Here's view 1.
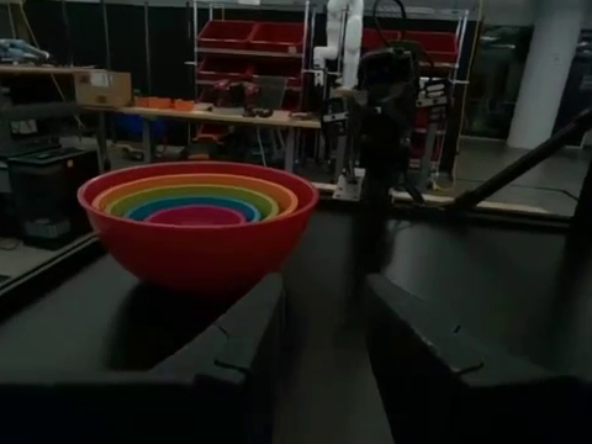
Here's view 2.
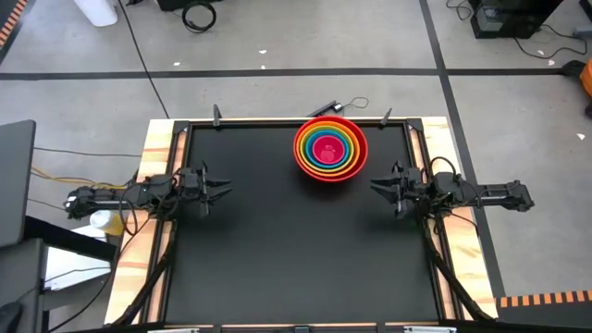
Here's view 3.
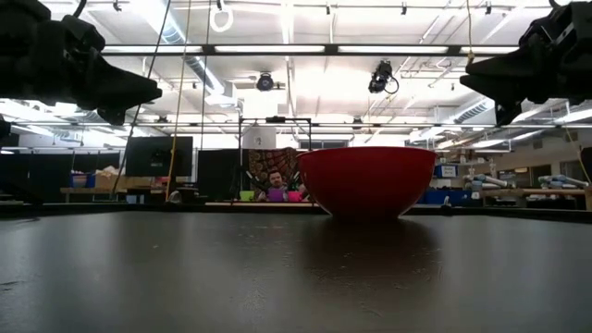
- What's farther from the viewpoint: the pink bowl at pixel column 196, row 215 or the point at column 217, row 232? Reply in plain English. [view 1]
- For the pink bowl at pixel column 196, row 215 versus the point at column 217, row 232, the deeper object is the pink bowl at pixel column 196, row 215.
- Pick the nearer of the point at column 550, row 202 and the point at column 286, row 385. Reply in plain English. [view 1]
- Checking the point at column 550, row 202 against the point at column 286, row 385, the one with less depth is the point at column 286, row 385.
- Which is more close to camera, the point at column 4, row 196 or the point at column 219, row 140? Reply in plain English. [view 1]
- Of the point at column 4, row 196 and the point at column 219, row 140, the one in front from the camera's view is the point at column 4, row 196.
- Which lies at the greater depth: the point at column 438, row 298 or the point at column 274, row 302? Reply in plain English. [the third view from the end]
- When the point at column 438, row 298 and the point at column 274, row 302 are compared by camera distance, the farther is the point at column 438, row 298.
